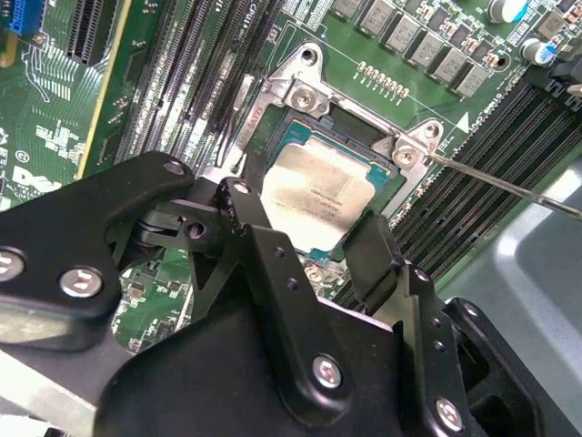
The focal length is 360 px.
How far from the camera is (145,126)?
13.7cm

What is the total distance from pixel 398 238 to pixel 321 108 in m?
0.073

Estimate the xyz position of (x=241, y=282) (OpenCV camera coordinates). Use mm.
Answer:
(-12, 17, 91)

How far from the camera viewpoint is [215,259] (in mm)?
110

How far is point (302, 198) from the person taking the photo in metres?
0.149

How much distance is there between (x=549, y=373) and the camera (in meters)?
0.130

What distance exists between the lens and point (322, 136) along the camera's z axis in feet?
0.453

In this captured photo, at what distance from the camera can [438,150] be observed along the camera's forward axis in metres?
0.147

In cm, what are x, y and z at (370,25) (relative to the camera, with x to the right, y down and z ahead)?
(2.6, -6.3, 11.7)

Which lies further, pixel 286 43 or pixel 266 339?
pixel 286 43

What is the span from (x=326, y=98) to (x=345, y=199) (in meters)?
0.042

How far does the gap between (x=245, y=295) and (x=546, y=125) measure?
137 mm

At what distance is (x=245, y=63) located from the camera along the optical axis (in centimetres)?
12.7

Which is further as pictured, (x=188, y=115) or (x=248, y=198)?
(x=188, y=115)

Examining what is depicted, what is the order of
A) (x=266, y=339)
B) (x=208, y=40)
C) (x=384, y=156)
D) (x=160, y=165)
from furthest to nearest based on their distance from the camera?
(x=384, y=156)
(x=208, y=40)
(x=160, y=165)
(x=266, y=339)

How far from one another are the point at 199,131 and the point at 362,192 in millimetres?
69

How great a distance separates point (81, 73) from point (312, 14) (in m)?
0.085

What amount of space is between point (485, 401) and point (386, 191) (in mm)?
88

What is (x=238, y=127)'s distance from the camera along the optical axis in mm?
139

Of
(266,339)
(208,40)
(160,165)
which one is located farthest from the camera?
(208,40)

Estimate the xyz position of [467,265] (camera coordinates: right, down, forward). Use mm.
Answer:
(89, 24, 180)

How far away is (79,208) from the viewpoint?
2.89 inches

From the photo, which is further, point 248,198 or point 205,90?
point 205,90
